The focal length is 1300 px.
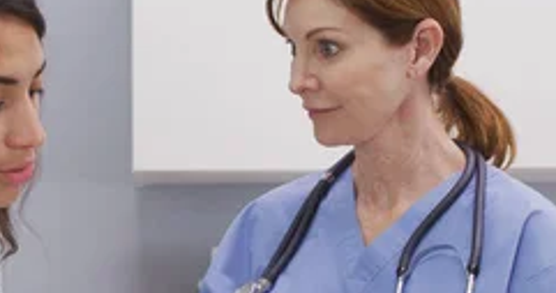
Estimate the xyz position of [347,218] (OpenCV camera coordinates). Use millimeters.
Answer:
(86, 89, 1625)

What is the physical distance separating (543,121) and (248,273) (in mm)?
977

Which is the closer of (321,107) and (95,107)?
(321,107)

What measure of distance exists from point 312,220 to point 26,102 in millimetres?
526

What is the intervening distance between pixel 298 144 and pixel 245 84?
5.8 inches

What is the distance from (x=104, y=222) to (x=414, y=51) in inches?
50.1

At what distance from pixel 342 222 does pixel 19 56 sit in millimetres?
549

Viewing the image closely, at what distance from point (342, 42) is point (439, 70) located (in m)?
0.15

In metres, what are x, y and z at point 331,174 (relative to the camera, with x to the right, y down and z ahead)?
(0.07, 0.04, 1.68)

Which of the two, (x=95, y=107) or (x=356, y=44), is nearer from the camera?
(x=356, y=44)

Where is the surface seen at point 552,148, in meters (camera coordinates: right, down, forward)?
(0.52, 0.00, 2.46)

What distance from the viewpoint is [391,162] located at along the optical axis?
1601mm

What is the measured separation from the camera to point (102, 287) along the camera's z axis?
2.69 metres

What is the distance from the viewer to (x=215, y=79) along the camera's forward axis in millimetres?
2409

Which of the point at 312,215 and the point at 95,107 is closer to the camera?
the point at 312,215

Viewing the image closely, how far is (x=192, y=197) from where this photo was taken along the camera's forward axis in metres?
2.72

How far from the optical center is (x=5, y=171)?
1.22m

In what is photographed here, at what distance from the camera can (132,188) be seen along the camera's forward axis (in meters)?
2.71

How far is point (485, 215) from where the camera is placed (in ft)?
5.02

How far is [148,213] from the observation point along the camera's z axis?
2.70 meters

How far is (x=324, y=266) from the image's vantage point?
62.3 inches
